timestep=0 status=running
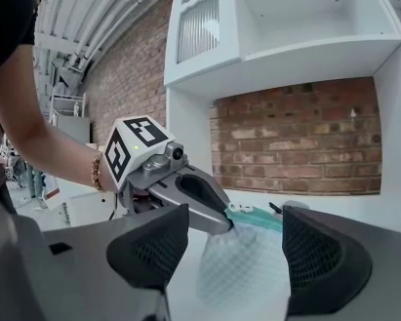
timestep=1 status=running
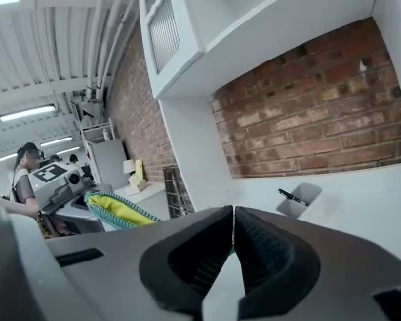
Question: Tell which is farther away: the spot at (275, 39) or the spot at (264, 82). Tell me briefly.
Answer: The spot at (264, 82), I'd say.

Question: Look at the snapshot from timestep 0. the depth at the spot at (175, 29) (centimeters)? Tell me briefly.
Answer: Roughly 43.0 cm.

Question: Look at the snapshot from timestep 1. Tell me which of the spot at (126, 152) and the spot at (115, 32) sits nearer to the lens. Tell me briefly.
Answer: That's the spot at (115, 32).

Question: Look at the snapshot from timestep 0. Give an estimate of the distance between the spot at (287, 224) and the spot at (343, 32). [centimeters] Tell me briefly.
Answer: 69.5 cm or so.

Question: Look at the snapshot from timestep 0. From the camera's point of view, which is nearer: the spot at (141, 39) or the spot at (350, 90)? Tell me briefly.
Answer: It's the spot at (350, 90).

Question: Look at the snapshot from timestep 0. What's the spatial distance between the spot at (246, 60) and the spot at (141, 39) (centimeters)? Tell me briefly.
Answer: Approximately 146.1 cm.

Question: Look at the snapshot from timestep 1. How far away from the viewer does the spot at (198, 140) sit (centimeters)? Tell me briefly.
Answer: It's 62.2 cm away.

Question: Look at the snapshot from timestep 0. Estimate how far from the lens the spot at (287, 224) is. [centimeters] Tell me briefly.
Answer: 8.2 cm from the camera.

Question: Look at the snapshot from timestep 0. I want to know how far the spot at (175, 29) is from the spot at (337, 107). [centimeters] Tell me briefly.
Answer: My estimate is 69.9 cm.

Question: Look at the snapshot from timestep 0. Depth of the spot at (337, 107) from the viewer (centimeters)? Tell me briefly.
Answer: It's about 38.4 cm away.

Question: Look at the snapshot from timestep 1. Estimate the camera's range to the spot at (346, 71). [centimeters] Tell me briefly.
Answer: Its depth is about 25.6 cm.

